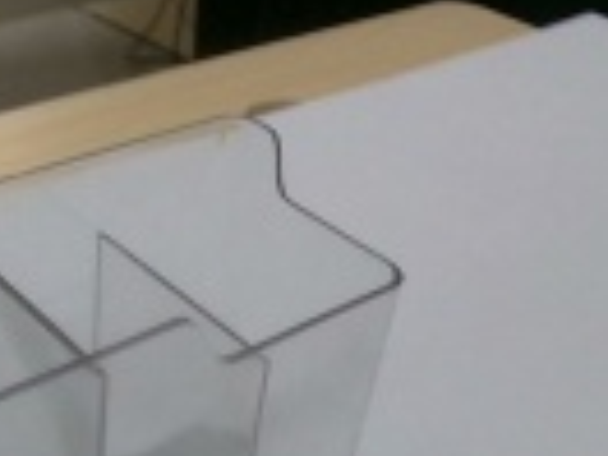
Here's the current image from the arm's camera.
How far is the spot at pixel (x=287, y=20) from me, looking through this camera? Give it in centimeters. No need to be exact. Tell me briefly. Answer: From the lens, the spot at pixel (x=287, y=20) is about 158 cm away.
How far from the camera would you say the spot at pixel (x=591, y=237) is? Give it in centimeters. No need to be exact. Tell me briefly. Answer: The z-distance from the camera to the spot at pixel (x=591, y=237) is 43 cm.
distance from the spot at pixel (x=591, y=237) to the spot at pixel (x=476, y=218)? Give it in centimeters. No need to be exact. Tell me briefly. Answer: Between the spot at pixel (x=591, y=237) and the spot at pixel (x=476, y=218), the distance is 5 cm.
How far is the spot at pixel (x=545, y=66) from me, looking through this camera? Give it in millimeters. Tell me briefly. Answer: The estimated depth of the spot at pixel (x=545, y=66) from the camera is 592 mm.
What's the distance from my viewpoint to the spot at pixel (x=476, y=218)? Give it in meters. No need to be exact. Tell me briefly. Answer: The distance from the camera to the spot at pixel (x=476, y=218) is 0.43 m.
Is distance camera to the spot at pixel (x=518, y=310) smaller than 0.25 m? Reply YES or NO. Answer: NO.
